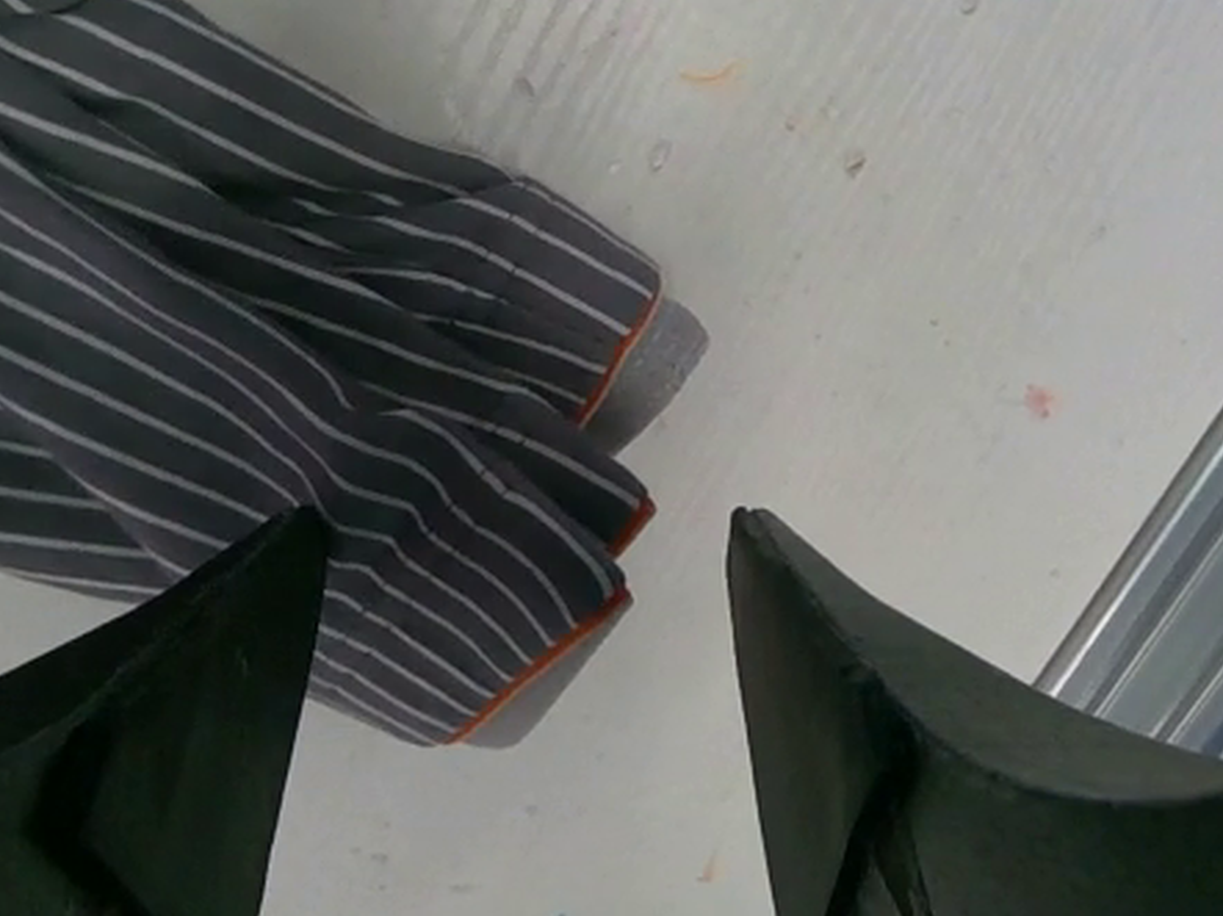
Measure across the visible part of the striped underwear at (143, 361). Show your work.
True size ≈ 8.7 cm
Opposite edges: (68, 587), (249, 46)
Apparent size = sqrt((249 - 68)^2 + (587 - 46)^2) = 570 px
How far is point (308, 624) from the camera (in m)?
0.136
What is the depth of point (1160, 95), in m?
0.200
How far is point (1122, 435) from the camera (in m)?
0.231
